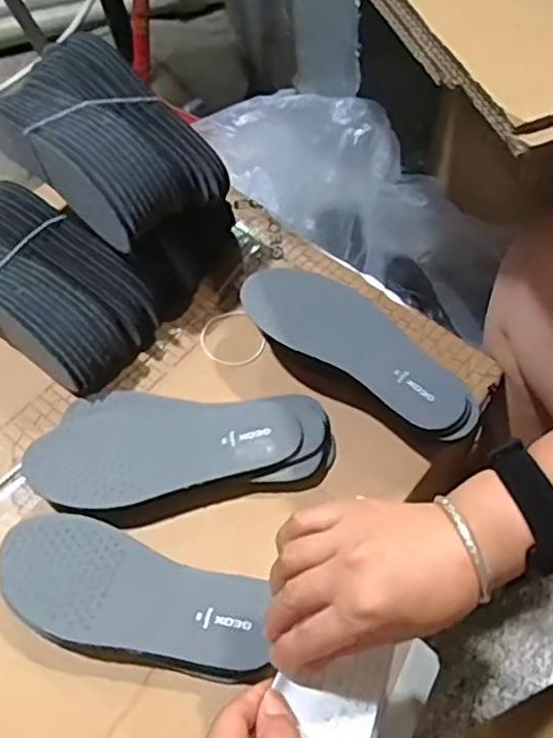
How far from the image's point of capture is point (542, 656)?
2.335ft

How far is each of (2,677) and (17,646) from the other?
1.9cm

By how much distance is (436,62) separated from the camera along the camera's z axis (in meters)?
0.37

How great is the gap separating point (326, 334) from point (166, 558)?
7.58 inches

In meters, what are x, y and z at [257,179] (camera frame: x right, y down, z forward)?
(-0.018, -0.258, 0.880)

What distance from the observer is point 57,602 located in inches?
17.39

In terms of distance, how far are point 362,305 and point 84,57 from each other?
30.5 cm

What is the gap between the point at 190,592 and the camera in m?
0.44

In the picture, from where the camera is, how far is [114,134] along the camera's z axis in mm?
495

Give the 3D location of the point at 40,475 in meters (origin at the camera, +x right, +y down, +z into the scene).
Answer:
(-0.160, 0.074, 0.487)

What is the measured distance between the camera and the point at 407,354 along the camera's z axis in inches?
19.01

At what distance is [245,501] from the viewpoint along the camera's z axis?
488 millimetres

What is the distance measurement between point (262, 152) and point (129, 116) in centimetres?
40.4

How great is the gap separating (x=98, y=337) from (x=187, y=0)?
1.17m

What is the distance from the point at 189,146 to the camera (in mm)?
527

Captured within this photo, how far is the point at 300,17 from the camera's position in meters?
0.96

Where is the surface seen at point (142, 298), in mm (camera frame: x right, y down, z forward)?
(-103, -58, 544)
